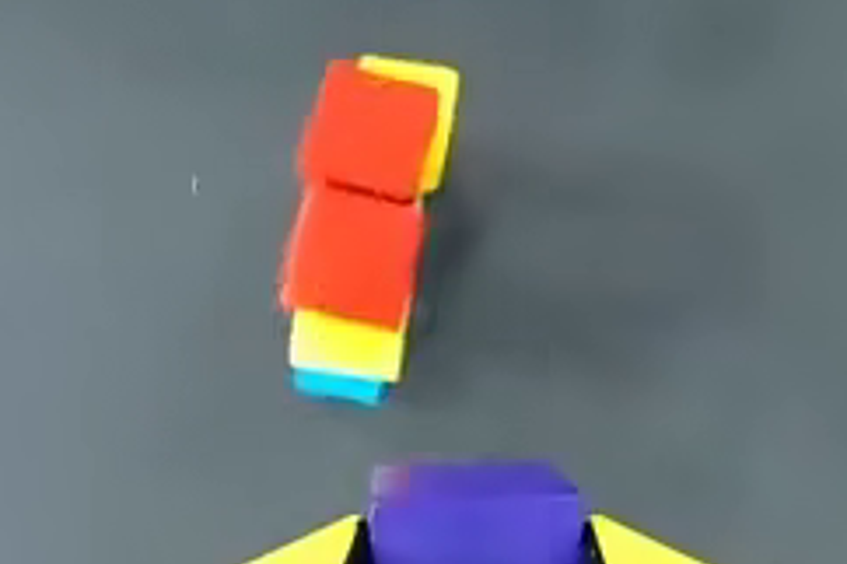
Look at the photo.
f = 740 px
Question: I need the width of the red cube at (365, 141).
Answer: 3.0 cm

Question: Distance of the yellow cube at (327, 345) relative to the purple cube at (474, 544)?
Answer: 11.4 cm

